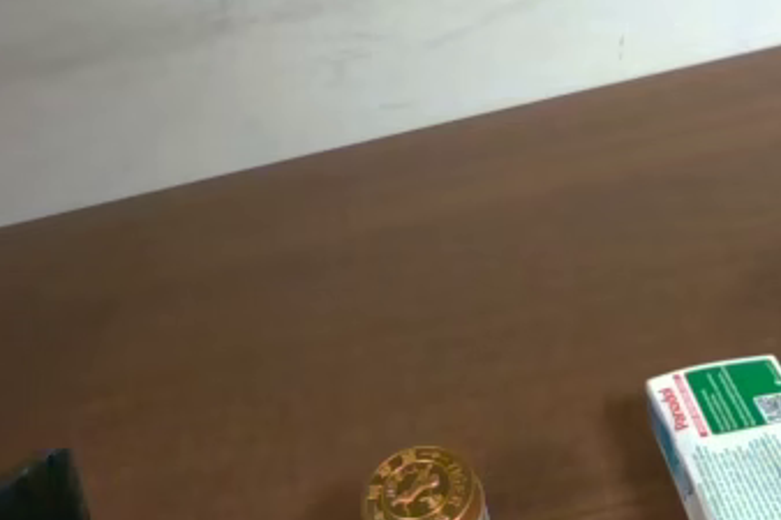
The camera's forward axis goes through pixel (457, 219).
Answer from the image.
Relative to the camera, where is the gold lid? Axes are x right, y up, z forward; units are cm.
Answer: (-1.0, -8.8, 24.1)
